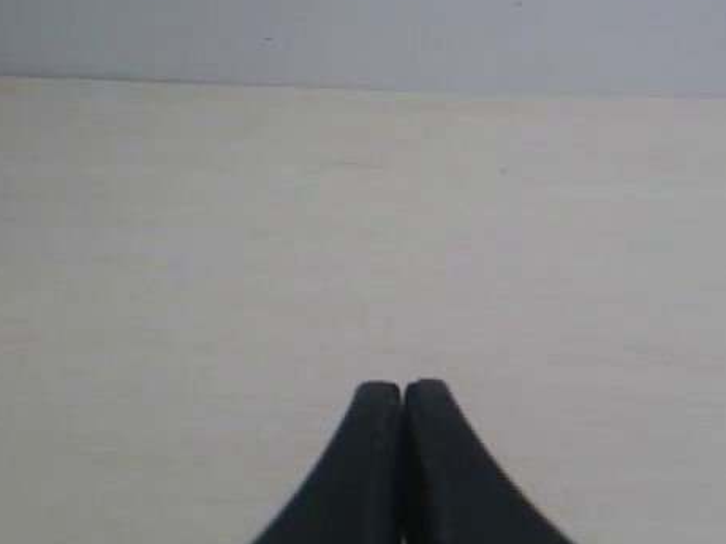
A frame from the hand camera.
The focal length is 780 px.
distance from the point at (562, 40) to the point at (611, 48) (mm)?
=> My estimate is 43 millimeters.
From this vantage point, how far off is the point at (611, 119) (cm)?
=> It's about 65.4 centimeters away.
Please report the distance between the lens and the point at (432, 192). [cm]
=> Estimated at 54.5 centimeters.
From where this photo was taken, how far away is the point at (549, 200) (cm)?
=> Looks like 54.0 centimeters.
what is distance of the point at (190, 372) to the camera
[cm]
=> 39.7 centimeters.
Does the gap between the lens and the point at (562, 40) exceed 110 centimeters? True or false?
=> false
